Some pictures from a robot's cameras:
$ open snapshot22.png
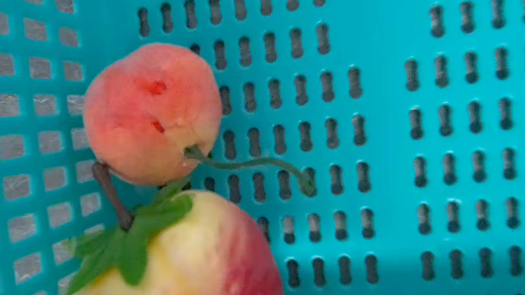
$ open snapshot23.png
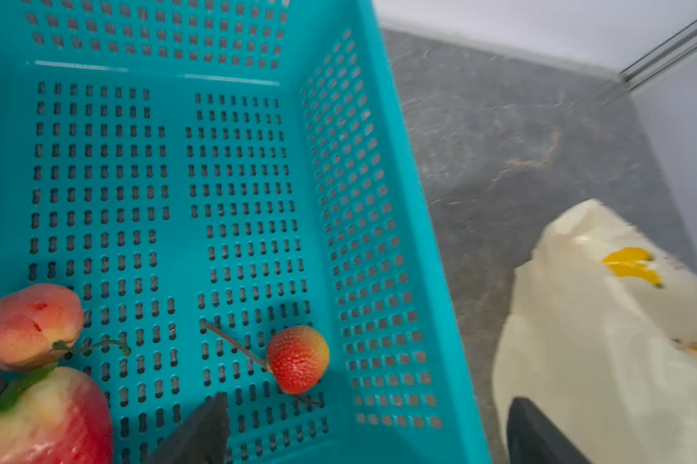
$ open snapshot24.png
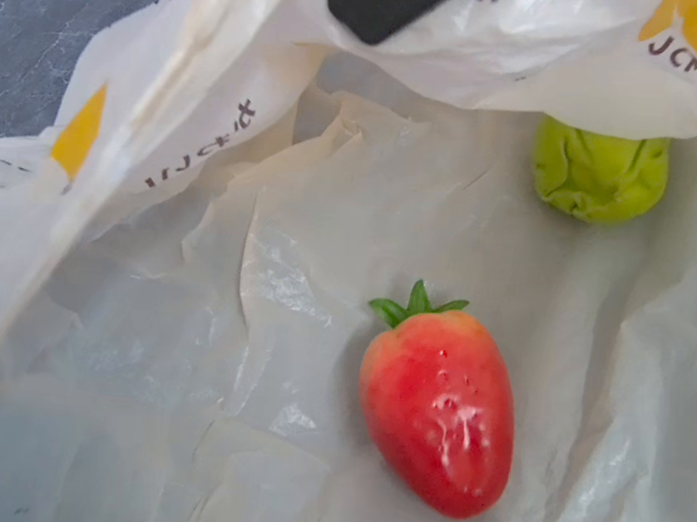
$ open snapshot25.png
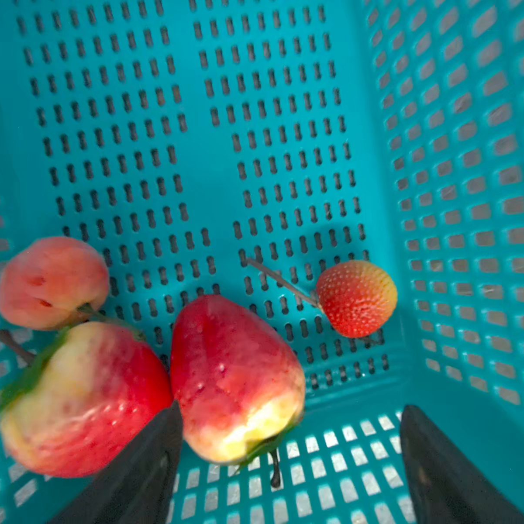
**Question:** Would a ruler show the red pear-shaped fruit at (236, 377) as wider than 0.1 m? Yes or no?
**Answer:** No.

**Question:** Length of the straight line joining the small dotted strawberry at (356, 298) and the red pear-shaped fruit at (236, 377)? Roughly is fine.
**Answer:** 0.06 m.

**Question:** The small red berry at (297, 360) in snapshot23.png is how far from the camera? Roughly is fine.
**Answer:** 0.23 m.

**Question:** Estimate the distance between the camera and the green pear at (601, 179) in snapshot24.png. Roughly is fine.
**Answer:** 0.25 m.

